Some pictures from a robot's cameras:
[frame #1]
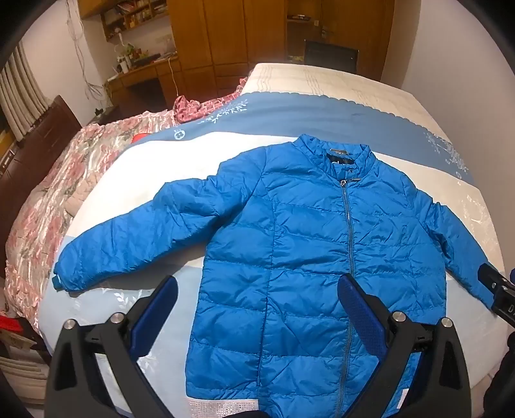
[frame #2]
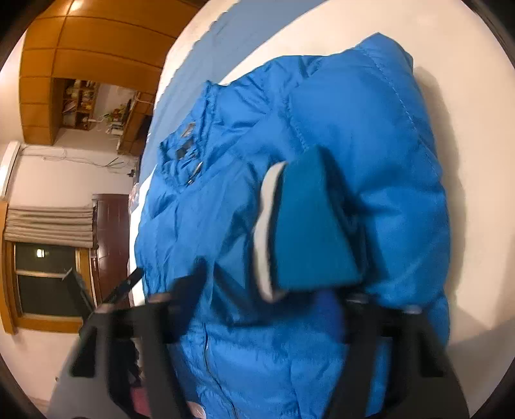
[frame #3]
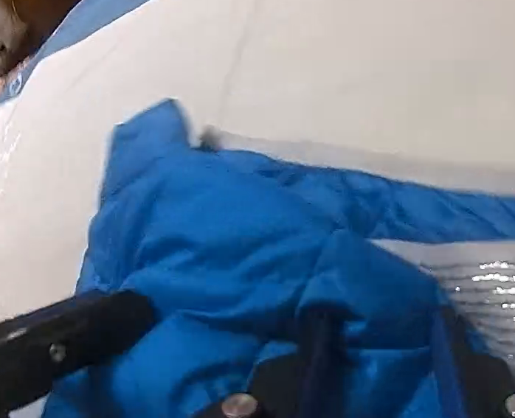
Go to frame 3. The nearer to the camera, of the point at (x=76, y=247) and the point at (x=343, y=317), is the point at (x=343, y=317).
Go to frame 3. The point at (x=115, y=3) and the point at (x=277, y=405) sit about 587 millimeters from each other.
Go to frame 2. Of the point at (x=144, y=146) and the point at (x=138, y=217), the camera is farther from the point at (x=144, y=146).
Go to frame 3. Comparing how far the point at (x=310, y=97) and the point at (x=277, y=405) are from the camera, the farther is the point at (x=310, y=97).
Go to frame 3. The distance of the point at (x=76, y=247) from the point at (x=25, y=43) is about 2496 millimeters.
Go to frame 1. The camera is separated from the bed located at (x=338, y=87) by 649 millimeters.
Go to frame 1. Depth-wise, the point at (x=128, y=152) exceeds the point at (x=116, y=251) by 188 millimeters.
